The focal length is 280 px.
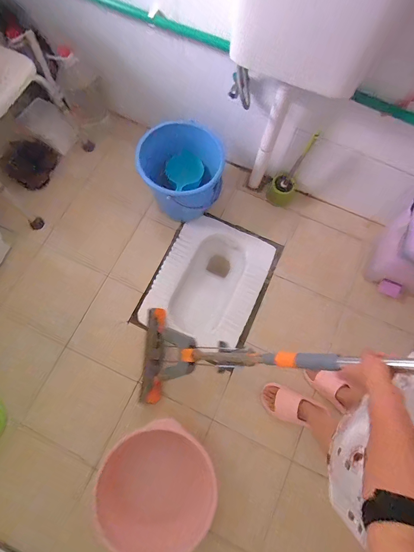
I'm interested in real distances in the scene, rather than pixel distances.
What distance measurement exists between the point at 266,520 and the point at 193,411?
415 millimetres

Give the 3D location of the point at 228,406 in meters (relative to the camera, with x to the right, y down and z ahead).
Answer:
(0.078, 0.481, 1.033)

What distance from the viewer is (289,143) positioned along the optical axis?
103.9cm

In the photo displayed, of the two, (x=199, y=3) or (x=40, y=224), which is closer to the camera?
(x=199, y=3)

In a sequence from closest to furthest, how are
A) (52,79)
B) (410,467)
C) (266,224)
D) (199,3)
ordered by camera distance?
(410,467) < (199,3) < (52,79) < (266,224)

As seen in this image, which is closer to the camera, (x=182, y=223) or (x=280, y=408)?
(x=280, y=408)

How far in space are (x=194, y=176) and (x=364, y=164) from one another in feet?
2.127

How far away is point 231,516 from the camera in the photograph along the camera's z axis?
3.078 ft

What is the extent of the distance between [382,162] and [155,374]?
111.5 cm

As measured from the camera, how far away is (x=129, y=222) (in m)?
1.264

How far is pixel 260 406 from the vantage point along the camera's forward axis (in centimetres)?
103.0

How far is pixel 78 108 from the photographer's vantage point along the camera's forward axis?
3.980ft

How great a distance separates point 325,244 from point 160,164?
0.793 m

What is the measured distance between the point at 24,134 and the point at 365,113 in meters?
1.261

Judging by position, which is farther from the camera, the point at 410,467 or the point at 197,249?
the point at 197,249

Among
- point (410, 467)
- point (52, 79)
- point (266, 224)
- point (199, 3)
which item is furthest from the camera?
point (266, 224)

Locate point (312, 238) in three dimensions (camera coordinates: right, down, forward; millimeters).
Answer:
(481, -170, 1274)

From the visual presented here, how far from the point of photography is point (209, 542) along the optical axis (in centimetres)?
89.4

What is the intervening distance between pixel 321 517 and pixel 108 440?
766 millimetres

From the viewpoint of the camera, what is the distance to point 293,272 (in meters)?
1.199

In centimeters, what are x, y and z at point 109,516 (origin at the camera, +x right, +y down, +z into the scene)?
(-29.1, 71.5, 83.2)

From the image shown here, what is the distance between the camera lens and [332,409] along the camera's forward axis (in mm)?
1011

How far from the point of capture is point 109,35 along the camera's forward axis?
99.2cm
